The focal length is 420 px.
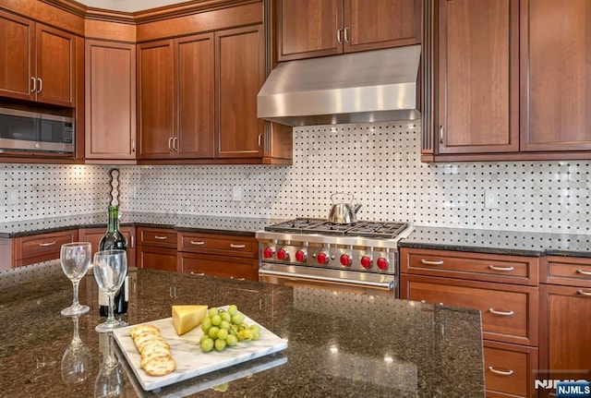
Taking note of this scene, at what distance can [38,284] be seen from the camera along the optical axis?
142 cm

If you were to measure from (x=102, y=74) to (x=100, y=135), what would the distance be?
1.67 feet

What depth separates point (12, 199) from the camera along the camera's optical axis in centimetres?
338

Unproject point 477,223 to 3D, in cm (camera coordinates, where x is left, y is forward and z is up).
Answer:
(-123, 286, -17)

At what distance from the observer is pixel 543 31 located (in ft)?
7.77

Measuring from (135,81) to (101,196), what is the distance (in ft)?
3.94

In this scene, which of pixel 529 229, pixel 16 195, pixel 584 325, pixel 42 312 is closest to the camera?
pixel 42 312

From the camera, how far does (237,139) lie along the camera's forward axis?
323 centimetres

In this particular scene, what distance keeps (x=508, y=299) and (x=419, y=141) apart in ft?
4.09

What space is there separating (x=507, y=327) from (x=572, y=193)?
102 cm

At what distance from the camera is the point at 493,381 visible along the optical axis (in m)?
2.28

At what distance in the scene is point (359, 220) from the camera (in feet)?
10.5

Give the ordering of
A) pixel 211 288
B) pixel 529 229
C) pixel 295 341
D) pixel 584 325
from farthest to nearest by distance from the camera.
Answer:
pixel 529 229 → pixel 584 325 → pixel 211 288 → pixel 295 341

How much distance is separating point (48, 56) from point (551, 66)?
343 centimetres

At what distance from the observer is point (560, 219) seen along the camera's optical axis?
2654 millimetres

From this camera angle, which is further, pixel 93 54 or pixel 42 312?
pixel 93 54

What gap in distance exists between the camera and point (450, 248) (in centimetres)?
230

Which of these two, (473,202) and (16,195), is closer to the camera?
(473,202)

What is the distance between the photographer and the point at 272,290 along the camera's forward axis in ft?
4.56

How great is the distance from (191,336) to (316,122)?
2450 mm

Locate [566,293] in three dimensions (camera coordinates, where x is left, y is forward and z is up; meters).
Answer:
(-1.35, 2.11, -0.47)

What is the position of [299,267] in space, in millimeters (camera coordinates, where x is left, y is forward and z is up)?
(-26, 2648, -428)
